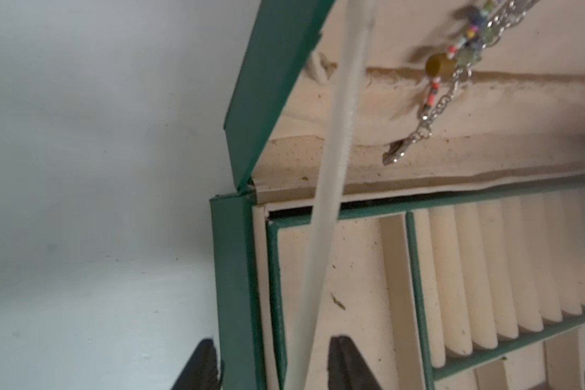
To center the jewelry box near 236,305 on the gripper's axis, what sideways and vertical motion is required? The gripper should go 1.6 cm to the left and 2.7 cm down.
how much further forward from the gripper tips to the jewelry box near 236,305 Close to 3.9 cm.
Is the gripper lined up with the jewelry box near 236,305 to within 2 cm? No.
